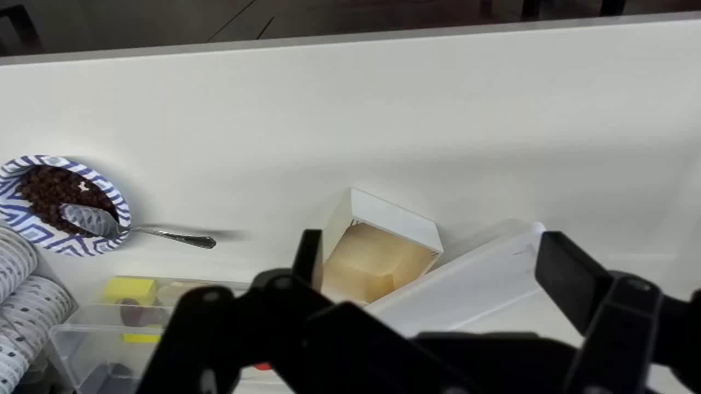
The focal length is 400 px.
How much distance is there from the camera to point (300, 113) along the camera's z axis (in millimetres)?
457

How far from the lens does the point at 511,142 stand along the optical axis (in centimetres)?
48.5

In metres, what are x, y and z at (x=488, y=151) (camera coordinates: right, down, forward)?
(0.165, -0.059, 0.493)

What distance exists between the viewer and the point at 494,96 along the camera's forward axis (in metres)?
0.45

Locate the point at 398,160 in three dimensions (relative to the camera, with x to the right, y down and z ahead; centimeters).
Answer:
(5.6, -4.8, 49.9)

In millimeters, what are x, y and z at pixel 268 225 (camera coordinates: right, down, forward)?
(-117, 36, 552)

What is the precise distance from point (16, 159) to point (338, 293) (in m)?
0.43

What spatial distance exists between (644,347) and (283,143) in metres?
0.43

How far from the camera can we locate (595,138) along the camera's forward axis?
0.48m

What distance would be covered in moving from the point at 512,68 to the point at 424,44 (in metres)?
0.10

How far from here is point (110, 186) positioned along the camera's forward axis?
0.47 m

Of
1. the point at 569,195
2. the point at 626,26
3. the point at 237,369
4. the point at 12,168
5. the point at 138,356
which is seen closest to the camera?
the point at 237,369

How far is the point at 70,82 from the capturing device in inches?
16.83

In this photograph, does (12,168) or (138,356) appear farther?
(138,356)

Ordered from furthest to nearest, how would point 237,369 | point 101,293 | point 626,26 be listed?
point 101,293
point 626,26
point 237,369

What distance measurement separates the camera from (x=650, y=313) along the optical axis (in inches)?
3.80

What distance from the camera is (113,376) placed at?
0.63 meters

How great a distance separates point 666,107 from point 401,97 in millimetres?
305

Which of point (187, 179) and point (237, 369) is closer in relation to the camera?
point (237, 369)

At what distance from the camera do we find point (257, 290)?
11.7 centimetres

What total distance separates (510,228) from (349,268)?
0.24 meters

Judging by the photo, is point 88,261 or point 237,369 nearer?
point 237,369

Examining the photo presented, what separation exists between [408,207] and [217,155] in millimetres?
254
